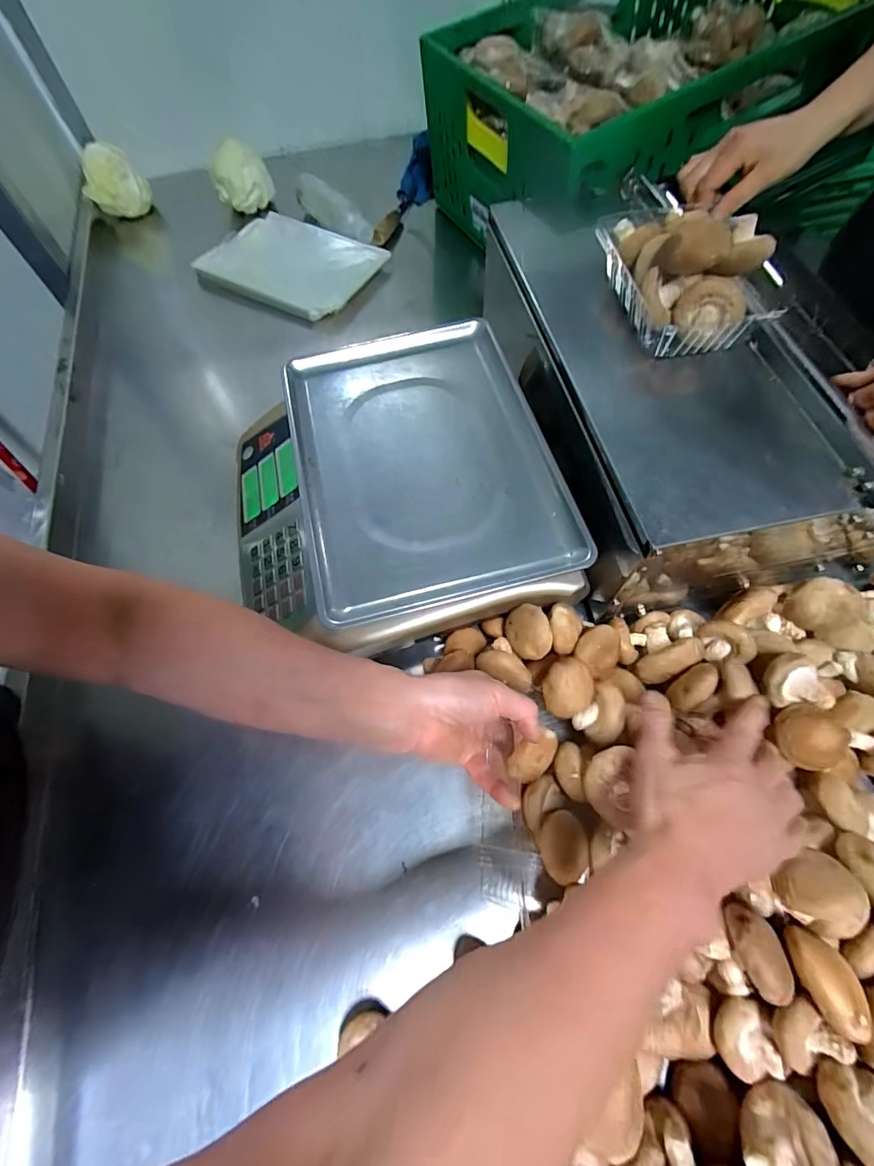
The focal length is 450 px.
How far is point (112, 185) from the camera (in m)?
0.697
